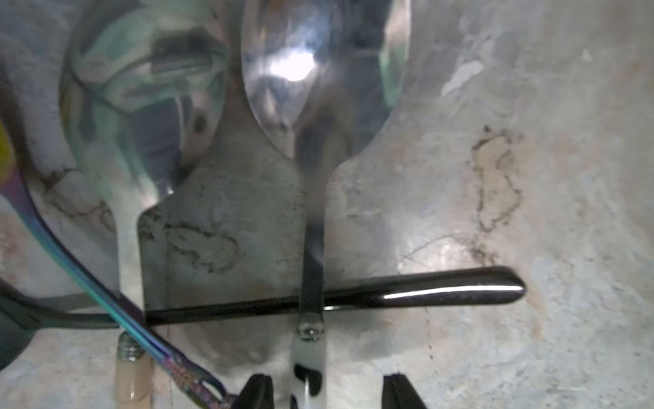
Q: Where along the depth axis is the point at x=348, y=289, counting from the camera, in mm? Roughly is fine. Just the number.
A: 99
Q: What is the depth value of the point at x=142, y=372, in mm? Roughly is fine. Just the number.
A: 103
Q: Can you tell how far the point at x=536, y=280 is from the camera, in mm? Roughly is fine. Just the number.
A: 101
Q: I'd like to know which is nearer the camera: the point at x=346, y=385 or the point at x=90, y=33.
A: point at x=90, y=33
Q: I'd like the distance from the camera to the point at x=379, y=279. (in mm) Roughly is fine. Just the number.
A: 100
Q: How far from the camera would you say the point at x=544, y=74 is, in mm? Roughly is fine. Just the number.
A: 83
